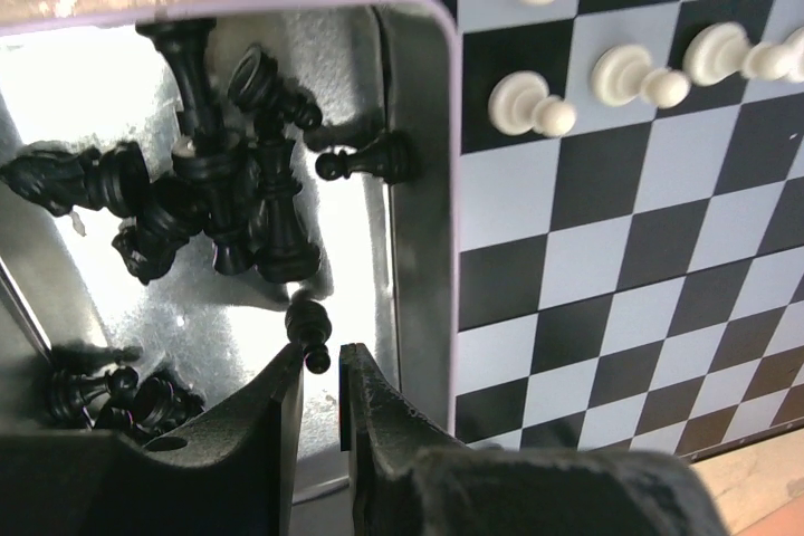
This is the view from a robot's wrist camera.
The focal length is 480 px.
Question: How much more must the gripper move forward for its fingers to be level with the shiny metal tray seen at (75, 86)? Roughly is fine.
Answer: Approx. 0.03 m.

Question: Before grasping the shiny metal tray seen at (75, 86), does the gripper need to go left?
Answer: Yes.

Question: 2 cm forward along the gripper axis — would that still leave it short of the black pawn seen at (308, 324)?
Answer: No.

